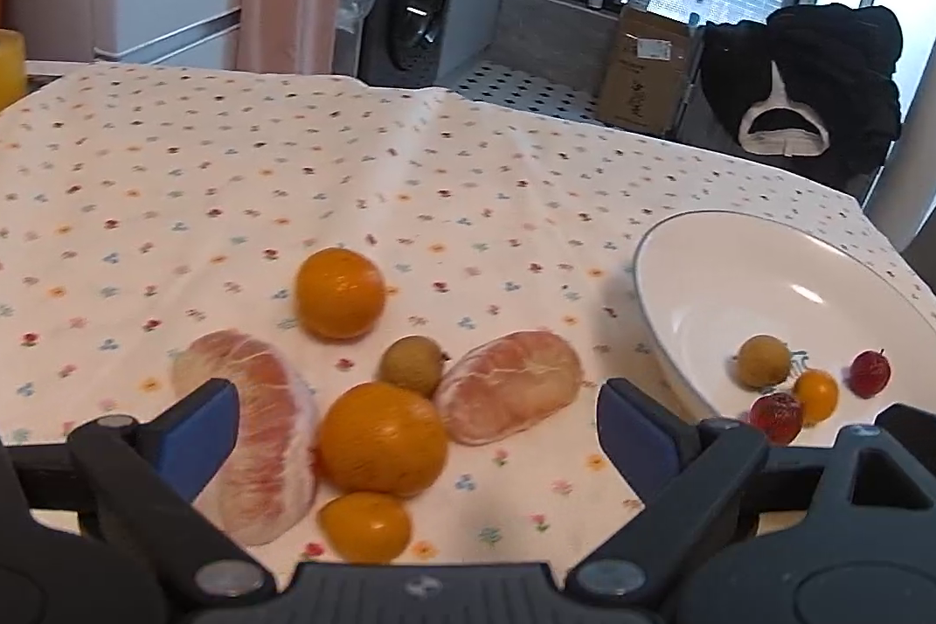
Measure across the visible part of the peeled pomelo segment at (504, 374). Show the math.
True size ≈ 3.8 cm
Opposite edges: (489, 341), (528, 427)
Apparent size = √((528 − 489)² + (427 − 341)²) = 94 px
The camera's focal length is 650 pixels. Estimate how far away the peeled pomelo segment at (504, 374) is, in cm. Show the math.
Distance = focal length × true size / apparent size = 650 × 3.8 / 94 = 26.3 cm
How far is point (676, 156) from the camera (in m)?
0.51
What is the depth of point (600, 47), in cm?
258.5
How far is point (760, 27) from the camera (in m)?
1.10
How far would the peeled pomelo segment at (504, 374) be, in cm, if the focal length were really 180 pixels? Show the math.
Distance = focal length × true size / apparent size = 180 × 3.8 / 94 = 7.3 cm
